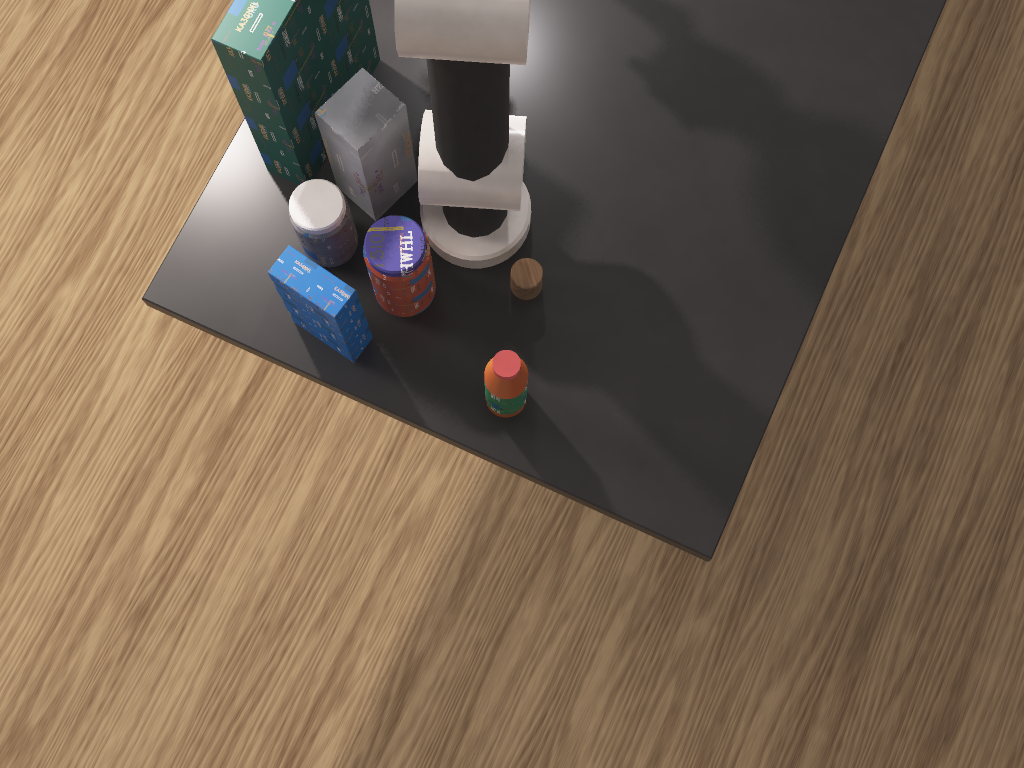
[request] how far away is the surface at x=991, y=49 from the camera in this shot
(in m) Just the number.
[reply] 2.51
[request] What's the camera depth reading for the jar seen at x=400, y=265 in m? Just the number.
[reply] 1.34
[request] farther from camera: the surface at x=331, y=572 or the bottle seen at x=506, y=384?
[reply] surface at x=331, y=572
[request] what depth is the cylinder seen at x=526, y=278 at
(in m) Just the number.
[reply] 1.45
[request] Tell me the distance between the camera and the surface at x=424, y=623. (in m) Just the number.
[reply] 2.21
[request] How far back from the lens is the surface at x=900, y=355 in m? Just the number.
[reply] 2.34
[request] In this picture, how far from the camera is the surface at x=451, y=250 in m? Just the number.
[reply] 1.47
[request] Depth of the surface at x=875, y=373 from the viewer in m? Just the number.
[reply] 2.33
